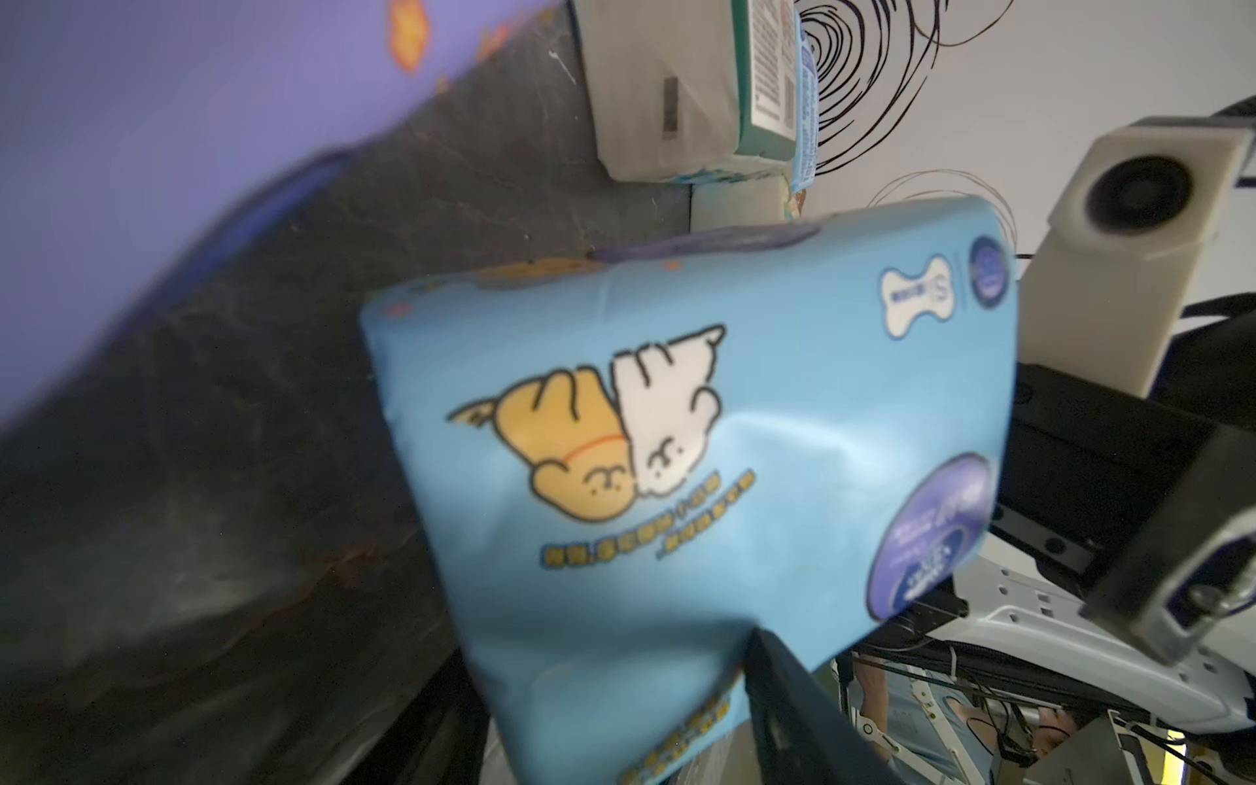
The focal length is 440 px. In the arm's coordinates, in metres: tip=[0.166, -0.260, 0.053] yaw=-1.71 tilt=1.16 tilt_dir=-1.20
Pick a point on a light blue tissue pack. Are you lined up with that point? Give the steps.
Light blue tissue pack: at (700, 426)
Going straight down, the gripper lands at: (624, 646)
Offset right in the picture ≈ -0.021 m (measured parallel to the ground, though from here the point appears right of the landing spot)
Offset up in the picture ≈ 0.047 m
Picture right, in the arm's axes = (cos(yaw), sin(yaw)) = (cos(-1.71), sin(-1.71)) = (-0.139, -0.990)
Picture up, in the arm's axes = (-sin(yaw), cos(yaw)) = (0.990, -0.139)
Move = offset right × picture right + offset up × picture up = -0.021 × (-0.139, -0.990) + 0.047 × (0.990, -0.139) = (0.049, 0.014) m
Target = tip + move = (0.166, -0.260) + (0.049, 0.014) = (0.215, -0.246) m
Distance to move = √(0.049² + 0.014²) = 0.051 m
Lined up (within 0.02 m)? 0.051 ≥ 0.02, so no
